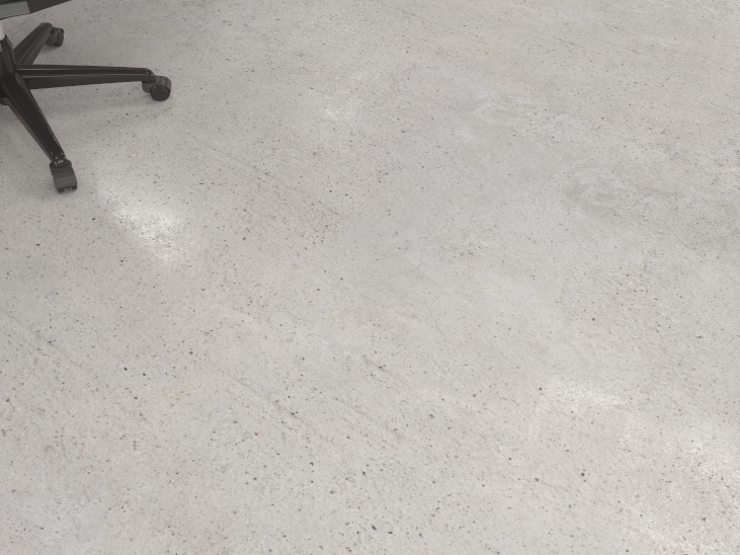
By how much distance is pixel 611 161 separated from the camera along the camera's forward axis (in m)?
2.29

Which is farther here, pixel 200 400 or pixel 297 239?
pixel 297 239

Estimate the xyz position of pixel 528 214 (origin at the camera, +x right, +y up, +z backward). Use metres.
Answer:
(0.37, 0.15, -2.11)

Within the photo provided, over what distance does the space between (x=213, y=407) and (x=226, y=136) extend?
89 cm

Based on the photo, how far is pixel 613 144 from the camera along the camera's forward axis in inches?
92.7

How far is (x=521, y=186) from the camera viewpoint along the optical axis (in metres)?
2.19

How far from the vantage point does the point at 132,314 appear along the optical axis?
5.86 feet

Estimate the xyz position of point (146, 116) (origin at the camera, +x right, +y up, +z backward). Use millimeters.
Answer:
(-589, 422, -2320)

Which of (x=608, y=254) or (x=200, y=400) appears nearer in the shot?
(x=200, y=400)

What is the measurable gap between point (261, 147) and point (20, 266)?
2.22ft

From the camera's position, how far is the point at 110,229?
198cm

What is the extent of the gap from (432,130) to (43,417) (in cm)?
125

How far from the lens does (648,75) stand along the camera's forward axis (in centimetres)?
264

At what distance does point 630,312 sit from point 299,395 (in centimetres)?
72

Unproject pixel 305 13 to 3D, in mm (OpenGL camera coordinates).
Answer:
(-206, 838, -2810)

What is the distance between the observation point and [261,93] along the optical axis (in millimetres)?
2438

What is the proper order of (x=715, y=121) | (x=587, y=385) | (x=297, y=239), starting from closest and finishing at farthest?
(x=587, y=385) < (x=297, y=239) < (x=715, y=121)

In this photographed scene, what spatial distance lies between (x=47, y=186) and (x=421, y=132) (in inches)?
37.4

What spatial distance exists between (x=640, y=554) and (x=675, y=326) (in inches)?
21.8

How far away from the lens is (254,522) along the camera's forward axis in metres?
1.46

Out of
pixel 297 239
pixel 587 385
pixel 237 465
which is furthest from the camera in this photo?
pixel 297 239

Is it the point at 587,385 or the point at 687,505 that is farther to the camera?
the point at 587,385

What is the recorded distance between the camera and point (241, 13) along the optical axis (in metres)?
2.79
